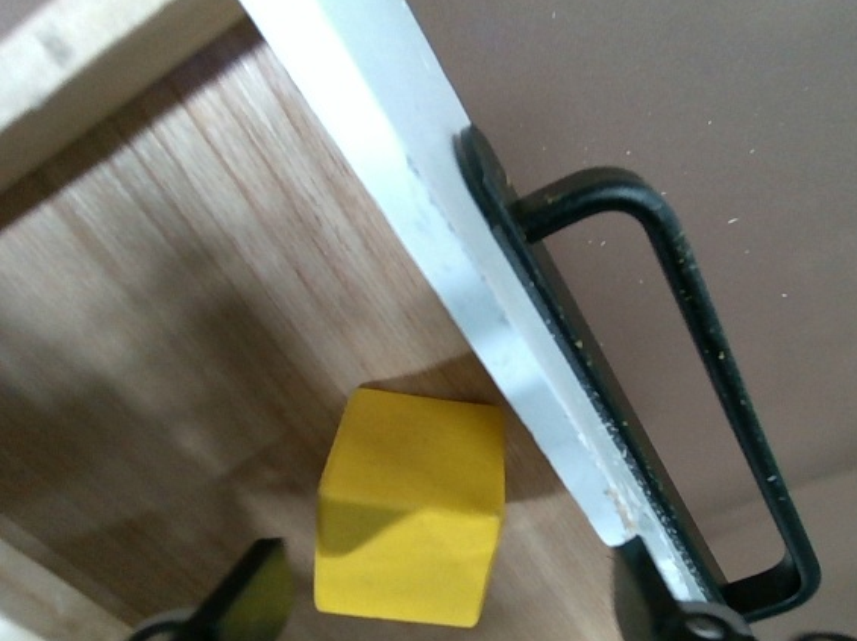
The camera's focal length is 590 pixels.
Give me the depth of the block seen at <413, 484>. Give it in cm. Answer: It's roughly 15.7 centimetres from the lens.
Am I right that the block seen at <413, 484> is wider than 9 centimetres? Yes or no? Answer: No
